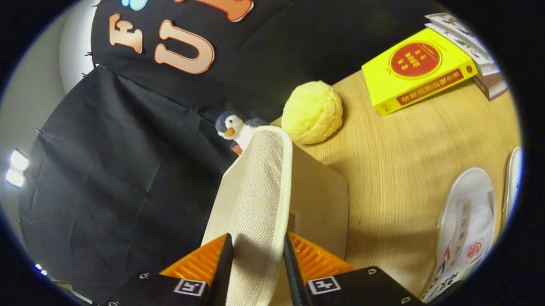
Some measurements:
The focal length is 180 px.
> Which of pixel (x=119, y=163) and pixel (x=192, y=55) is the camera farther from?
pixel (x=119, y=163)
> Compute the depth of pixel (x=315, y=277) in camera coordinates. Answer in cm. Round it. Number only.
7
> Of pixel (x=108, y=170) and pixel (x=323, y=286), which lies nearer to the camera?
pixel (x=323, y=286)
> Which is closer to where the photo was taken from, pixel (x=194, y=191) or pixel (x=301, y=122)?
pixel (x=301, y=122)
